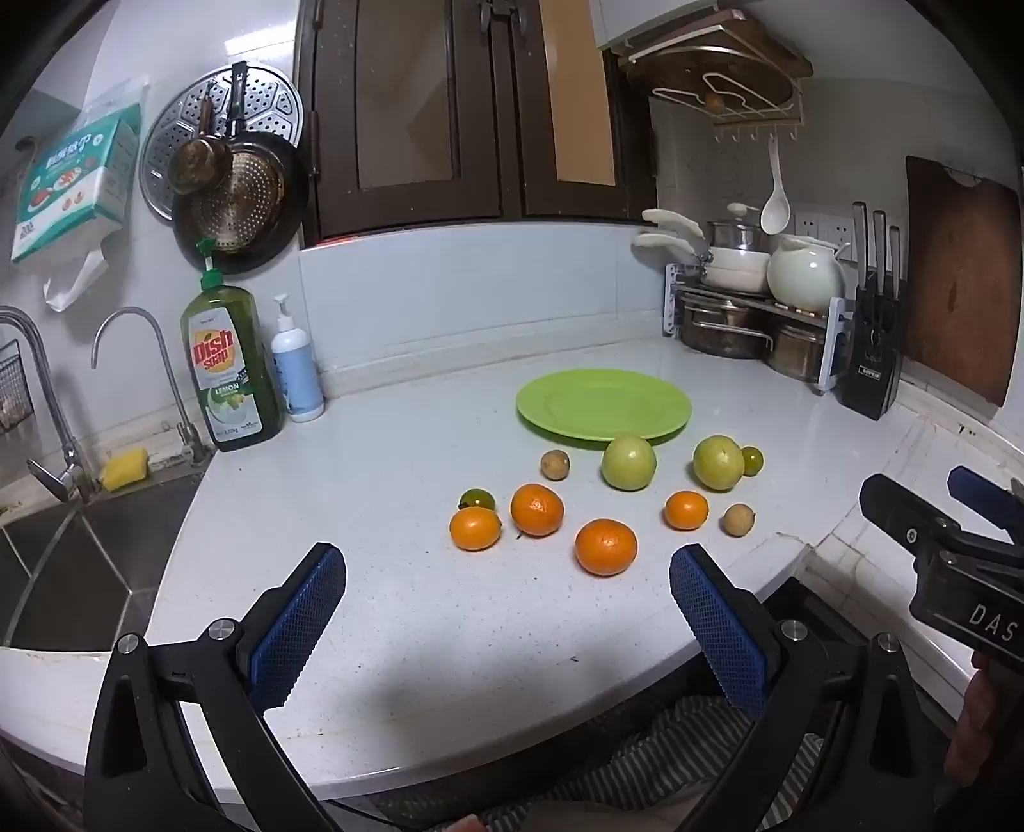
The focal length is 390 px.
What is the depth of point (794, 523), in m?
0.274
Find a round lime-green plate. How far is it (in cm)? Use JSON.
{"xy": [595, 406], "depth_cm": 49.7}
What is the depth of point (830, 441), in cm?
38.7
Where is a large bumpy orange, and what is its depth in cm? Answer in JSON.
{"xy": [538, 509], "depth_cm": 28.4}
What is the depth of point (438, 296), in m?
0.621
